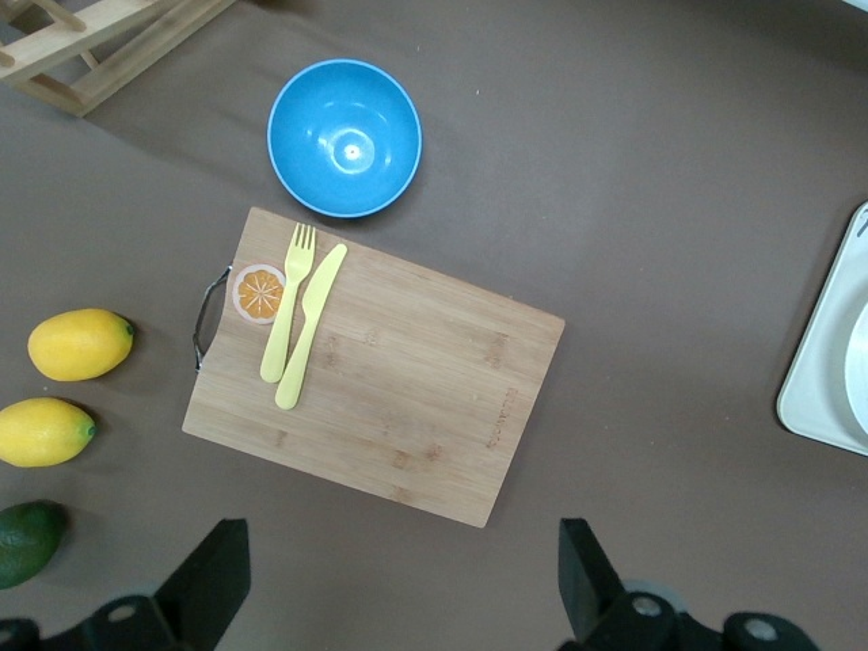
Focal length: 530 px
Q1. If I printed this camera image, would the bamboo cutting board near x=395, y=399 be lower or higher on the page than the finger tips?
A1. Higher

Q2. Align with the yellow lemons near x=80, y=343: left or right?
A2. Left

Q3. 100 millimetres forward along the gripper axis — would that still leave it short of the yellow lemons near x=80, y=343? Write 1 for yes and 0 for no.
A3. 1

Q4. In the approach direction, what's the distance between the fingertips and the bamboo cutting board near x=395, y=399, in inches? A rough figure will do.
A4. 15 inches

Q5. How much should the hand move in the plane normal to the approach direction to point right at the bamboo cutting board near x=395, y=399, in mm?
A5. Left by 34 millimetres, then down by 40 millimetres

